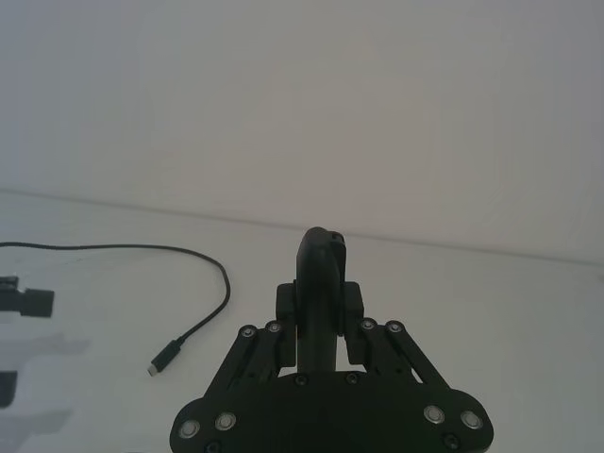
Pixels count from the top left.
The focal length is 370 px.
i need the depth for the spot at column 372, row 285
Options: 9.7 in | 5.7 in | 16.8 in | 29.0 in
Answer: 16.8 in
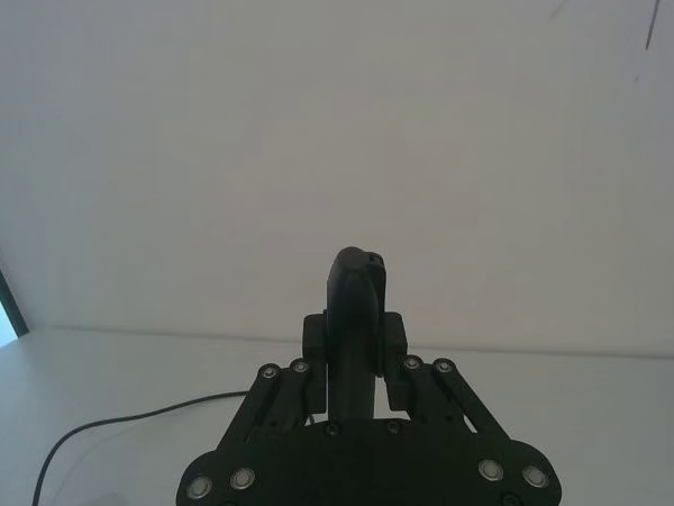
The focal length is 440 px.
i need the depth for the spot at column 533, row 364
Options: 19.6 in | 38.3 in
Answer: 19.6 in
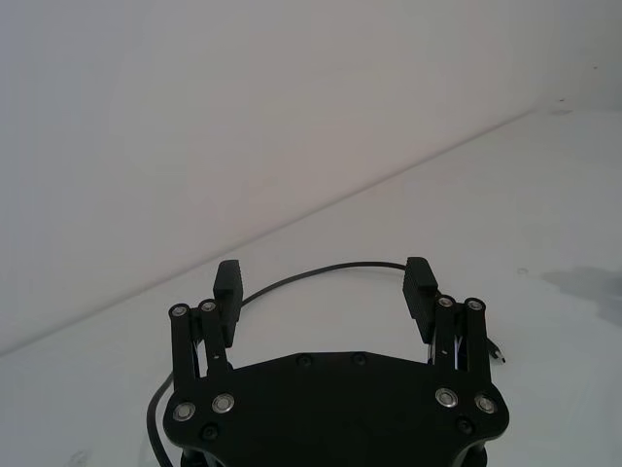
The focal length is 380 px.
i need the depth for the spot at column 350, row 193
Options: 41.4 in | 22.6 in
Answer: 22.6 in
